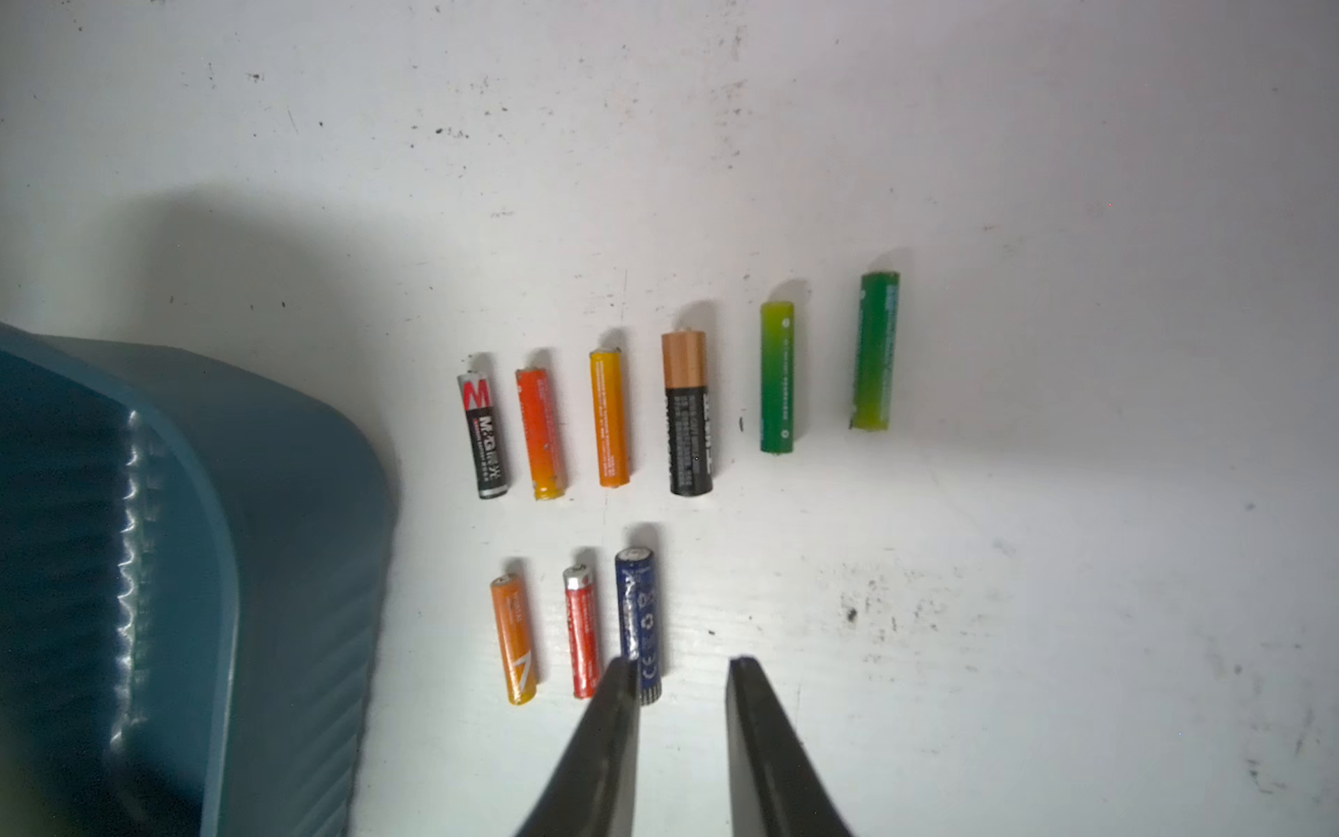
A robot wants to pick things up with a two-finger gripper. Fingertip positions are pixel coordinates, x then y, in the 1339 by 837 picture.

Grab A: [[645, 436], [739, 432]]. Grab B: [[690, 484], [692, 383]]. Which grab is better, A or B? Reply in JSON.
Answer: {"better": "A", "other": "finger_hits_object"}

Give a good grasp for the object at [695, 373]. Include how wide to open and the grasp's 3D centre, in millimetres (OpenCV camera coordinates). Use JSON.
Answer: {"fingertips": [[676, 290], [704, 530]], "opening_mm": 74, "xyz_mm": [8, -2, 153]}

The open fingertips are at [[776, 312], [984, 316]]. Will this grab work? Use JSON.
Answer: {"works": false, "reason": "blocked"}

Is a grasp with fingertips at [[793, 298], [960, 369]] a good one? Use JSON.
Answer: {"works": false, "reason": "blocked"}

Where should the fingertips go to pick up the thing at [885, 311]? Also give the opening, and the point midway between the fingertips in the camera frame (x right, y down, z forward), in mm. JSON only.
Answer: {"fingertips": [[817, 351], [932, 354]], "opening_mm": 32, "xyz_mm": [61, -18, 140]}

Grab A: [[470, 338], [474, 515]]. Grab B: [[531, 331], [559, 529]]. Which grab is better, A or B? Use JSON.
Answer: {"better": "B", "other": "misses"}

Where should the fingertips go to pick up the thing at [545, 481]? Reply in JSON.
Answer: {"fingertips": [[525, 322], [565, 538]]}

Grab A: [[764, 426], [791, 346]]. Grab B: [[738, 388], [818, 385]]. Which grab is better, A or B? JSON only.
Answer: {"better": "B", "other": "too_narrow"}

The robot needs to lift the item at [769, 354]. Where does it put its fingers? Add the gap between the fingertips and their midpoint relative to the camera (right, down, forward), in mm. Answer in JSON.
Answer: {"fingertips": [[772, 515], [784, 232]], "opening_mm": 82, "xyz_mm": [34, -11, 147]}

